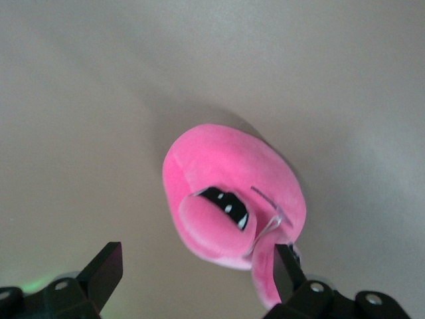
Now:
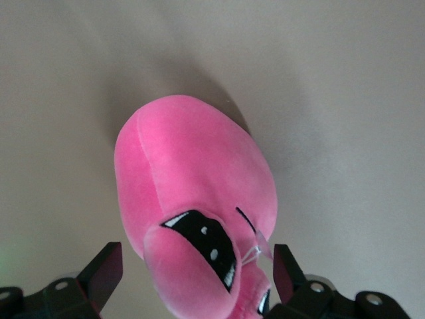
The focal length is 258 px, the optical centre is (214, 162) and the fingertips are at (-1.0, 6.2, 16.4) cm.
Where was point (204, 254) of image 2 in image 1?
[219, 207]
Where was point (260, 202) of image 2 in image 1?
[275, 183]
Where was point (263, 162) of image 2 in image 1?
[277, 157]
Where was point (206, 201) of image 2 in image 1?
[224, 183]
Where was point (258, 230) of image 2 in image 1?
[277, 205]
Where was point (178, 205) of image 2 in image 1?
[203, 186]
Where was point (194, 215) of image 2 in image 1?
[213, 188]
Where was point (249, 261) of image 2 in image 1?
[272, 229]
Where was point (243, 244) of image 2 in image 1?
[264, 215]
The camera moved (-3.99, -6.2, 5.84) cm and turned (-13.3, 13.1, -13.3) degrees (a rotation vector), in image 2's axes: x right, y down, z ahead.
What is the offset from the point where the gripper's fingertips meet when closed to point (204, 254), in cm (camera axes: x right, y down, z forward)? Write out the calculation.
Same point in image 1: (219, 207)
Lens distortion: small
Corrected for the turn = (219, 207) rotated by (13.3, -13.1, 13.3) degrees = (156, 140)
Parallax in y = 140 - 254 = -114 px
Pixels from centre = 140 - 162 = -22 px
Depth = (focal length · move down - pixels from centre · move ahead) / parallax = (258 · (-6.2) - (-22) · 5.84) / (-114) = (-1599.6 - (-128.48)) / (-114) = -1471.12 / (-114) = 12.9 cm
Right of the camera = (x - centre x) · depth / focal length = (204 - 214) · 12.9 / 258 = -0.5 cm
Down from the camera = (y - centre y) · depth / focal length = (254 - 162) · 12.9 / 258 = 4.6 cm
From the fingertips = (right, down, depth) - fingertips = (-0.5, 4.6, 12.9) - (-1.0, 6.2, 16.4) = (0.5, -1.6, -3.5) cm
Between the fingers? no
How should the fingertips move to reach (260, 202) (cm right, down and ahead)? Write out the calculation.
Same point in image 1: (275, 183)
Lens distortion: small
Corrected for the turn = (275, 183) rotated by (13.3, -13.1, 13.3) degrees = (216, 130)
Parallax in y = 130 - 202 = -72 px
Pixels from centre = 130 - 162 = -32 px
Depth = (focal length · move down - pixels from centre · move ahead) / parallax = (258 · (-6.2) - (-32) · 5.84) / (-72) = (-1599.6 - (-186.88)) / (-72) = -1412.72 / (-72) = 19.6 cm
Right of the camera = (x - centre x) · depth / focal length = (260 - 214) · 19.6 / 258 = 3.5 cm
Down from the camera = (y - centre y) · depth / focal length = (202 - 162) · 19.6 / 258 = 3.0 cm
From the fingertips = (right, down, depth) - fingertips = (3.5, 3.0, 19.6) - (-1.0, 6.2, 16.4) = (4.5, -3.2, 3.2) cm
Between the fingers? no
